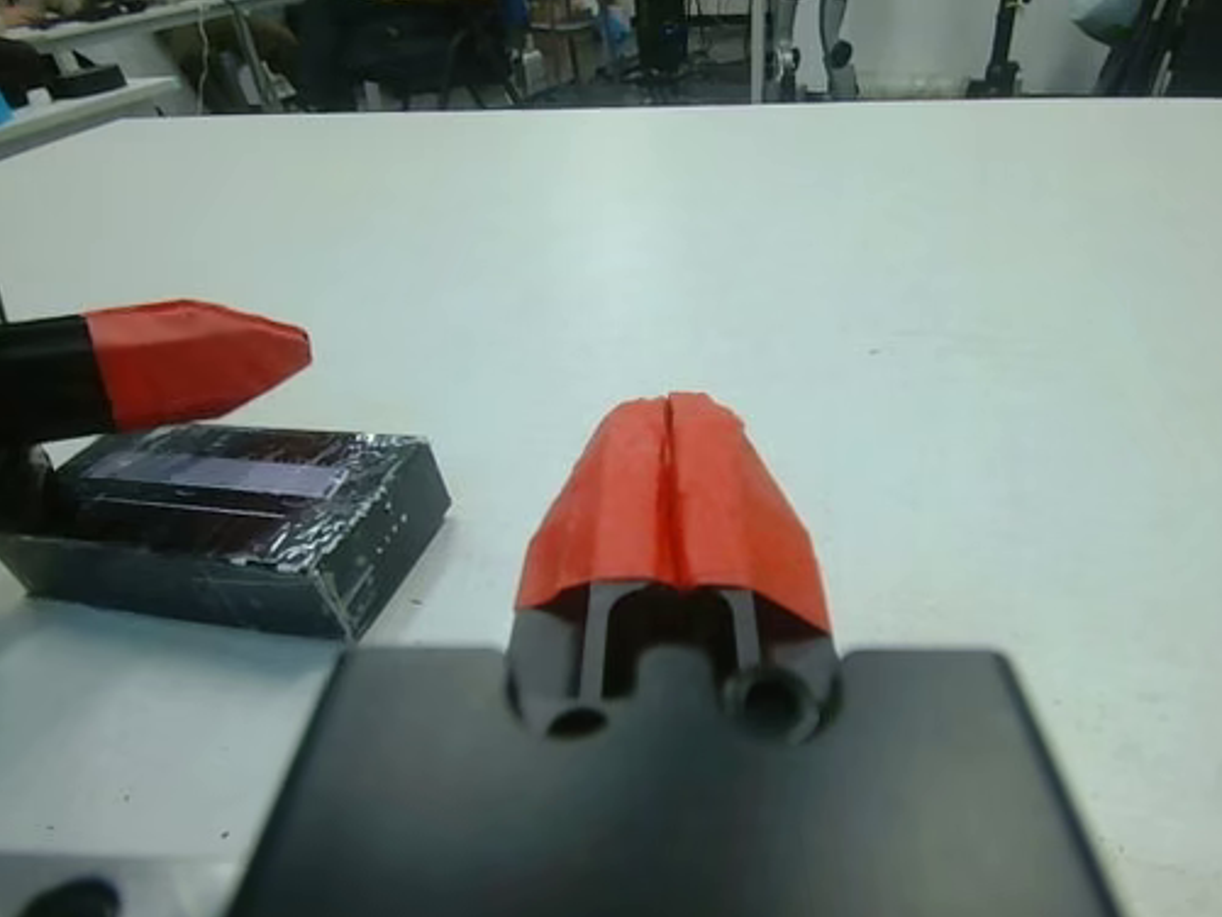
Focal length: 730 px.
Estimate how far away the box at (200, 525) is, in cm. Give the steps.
Physical size ≈ 10.3 cm
Edge pixels: (41, 515), (431, 541)
Size in the image = √((431 − 41)² + (541 − 515)²) = 391 px
Depth = focal length × physical size ÷ size in the image = 730 × 10.3 ÷ 391 = 19.2 cm
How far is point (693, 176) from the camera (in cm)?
48.9
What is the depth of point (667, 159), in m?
0.527
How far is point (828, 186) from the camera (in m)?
0.457
